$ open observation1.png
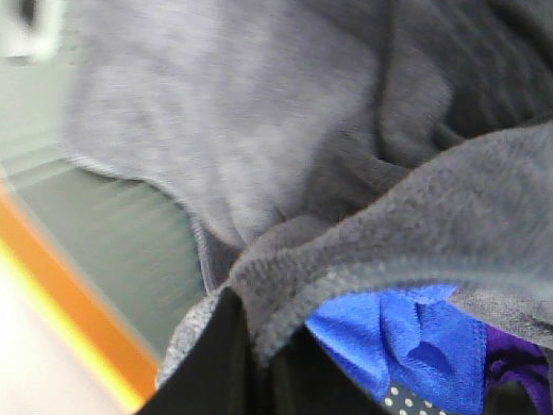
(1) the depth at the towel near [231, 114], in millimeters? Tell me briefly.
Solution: About 263 mm.
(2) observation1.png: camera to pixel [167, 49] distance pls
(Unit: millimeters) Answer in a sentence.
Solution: That's 264 mm.
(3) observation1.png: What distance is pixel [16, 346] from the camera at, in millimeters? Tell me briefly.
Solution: 340 mm, roughly.
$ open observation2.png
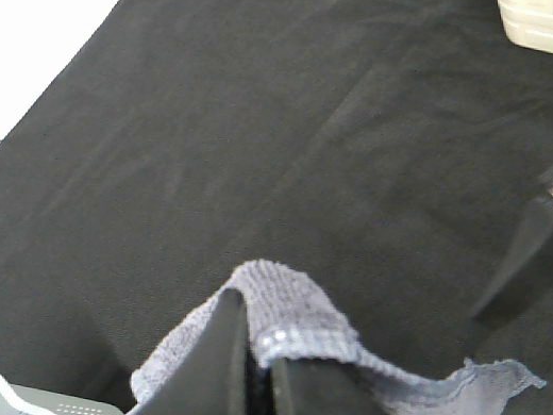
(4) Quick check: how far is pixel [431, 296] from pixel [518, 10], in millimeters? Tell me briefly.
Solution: About 318 mm, straight-line.
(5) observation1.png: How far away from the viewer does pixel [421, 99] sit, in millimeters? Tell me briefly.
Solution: 223 mm.
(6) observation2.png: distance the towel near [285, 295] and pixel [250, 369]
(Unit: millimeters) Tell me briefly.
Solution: Roughly 18 mm in a straight line.
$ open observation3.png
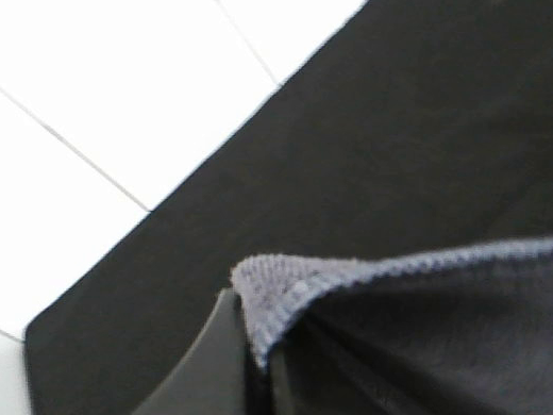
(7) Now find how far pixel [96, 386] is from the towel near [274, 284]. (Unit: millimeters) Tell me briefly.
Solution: ~905 mm
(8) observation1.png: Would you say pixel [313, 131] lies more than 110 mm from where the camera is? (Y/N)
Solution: Y
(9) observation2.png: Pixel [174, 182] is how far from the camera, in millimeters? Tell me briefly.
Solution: 781 mm or so.
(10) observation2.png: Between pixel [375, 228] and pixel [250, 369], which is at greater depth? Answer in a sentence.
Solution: I think pixel [375, 228].
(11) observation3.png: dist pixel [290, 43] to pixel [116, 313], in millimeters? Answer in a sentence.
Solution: It comes to 659 mm.
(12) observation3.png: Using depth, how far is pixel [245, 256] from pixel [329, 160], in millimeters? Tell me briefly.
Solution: Around 224 mm.
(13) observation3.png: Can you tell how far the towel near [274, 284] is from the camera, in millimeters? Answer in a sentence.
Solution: It's 108 mm away.
